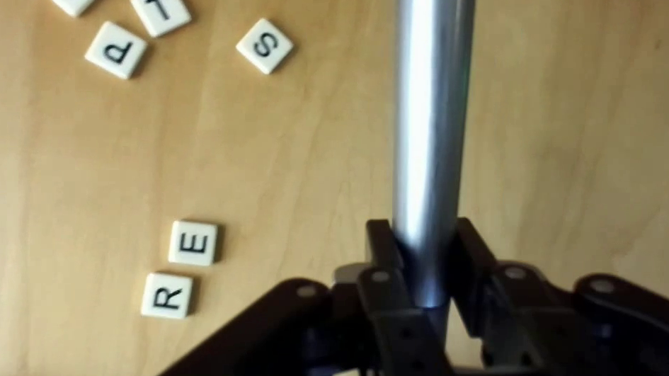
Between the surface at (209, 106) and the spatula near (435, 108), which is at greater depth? the surface at (209, 106)
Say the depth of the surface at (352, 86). about 25.0 centimetres
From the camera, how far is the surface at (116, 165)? about 22.6 centimetres
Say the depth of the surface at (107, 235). about 22.5 centimetres
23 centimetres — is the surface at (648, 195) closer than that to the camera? no
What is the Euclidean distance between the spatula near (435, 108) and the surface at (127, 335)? about 17.2 centimetres
